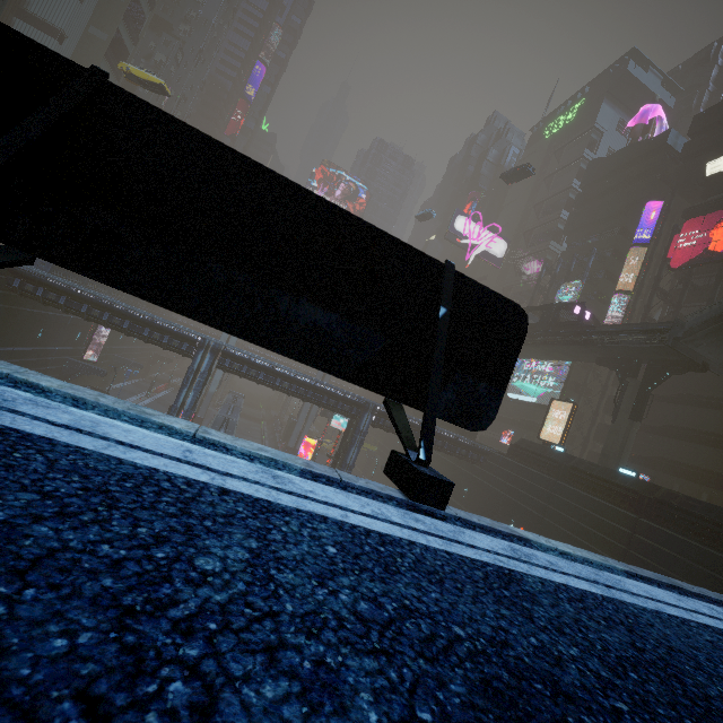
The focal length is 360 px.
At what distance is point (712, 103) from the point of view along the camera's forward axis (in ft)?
239

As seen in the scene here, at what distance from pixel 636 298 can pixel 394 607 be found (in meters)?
48.6

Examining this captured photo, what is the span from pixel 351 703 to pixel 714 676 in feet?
8.59

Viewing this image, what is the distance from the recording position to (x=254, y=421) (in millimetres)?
70750

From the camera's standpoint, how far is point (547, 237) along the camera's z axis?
65062mm

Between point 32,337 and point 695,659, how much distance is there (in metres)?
39.3

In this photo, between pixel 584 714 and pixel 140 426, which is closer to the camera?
pixel 584 714

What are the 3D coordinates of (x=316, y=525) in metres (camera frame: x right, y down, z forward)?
(-0.25, 0.93, 2.04)

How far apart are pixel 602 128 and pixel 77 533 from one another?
88294 mm

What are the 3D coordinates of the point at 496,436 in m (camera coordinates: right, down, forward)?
(18.78, 10.45, 50.28)

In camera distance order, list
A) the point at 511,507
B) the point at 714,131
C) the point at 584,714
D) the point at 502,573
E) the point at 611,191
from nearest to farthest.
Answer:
1. the point at 584,714
2. the point at 502,573
3. the point at 511,507
4. the point at 714,131
5. the point at 611,191

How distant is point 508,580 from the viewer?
2389 millimetres

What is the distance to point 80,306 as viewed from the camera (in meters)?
24.5

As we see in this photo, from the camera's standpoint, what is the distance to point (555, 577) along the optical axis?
2.83m

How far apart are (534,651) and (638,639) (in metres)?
1.20

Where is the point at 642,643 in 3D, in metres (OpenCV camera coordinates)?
(1.73, 1.73, 2.22)

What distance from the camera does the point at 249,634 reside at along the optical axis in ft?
3.58

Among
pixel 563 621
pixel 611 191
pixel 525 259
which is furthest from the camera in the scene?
pixel 525 259

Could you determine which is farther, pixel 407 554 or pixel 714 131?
pixel 714 131

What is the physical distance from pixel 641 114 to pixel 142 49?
8160 cm

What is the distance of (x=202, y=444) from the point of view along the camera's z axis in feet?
8.95

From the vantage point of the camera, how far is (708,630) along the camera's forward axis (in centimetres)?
306

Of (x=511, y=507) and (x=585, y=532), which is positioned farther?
(x=511, y=507)
